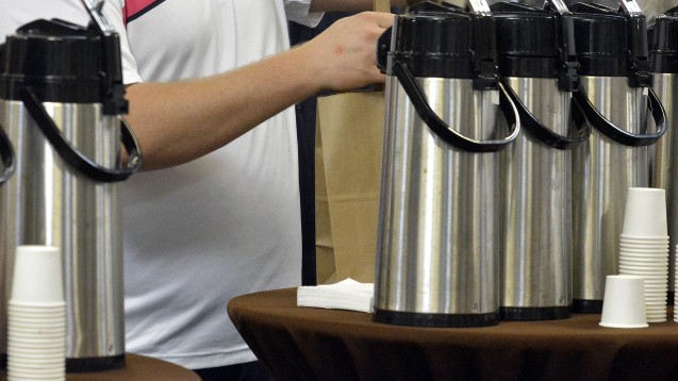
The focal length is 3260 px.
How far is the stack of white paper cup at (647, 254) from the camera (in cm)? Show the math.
Edge pixels: (648, 187), (648, 323)
True size: about 15.4 cm
Size in the image = 323 - 187 = 136 px
Depth = focal length * true size / size in the image = 3260 * 15.4 / 136 = 369.1 cm
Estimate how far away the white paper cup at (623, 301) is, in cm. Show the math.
Edge pixels: (623, 274), (623, 329)
True size: about 6.1 cm
Size in the image = 329 - 274 = 55 px
Depth = focal length * true size / size in the image = 3260 * 6.1 / 55 = 361.6 cm
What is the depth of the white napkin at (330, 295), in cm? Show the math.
Edge pixels: (297, 290), (373, 297)
True size: about 8.7 cm
Size in the image = sqrt((373 - 297)^2 + (297 - 290)^2) = 76 px
Depth = focal length * true size / size in the image = 3260 * 8.7 / 76 = 373.2 cm
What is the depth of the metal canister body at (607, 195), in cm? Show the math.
Edge pixels: (619, 76), (597, 312)
True size: about 27.4 cm
Size in the image = sqrt((619 - 597)^2 + (312 - 76)^2) = 237 px
Depth = focal length * true size / size in the image = 3260 * 27.4 / 237 = 376.9 cm
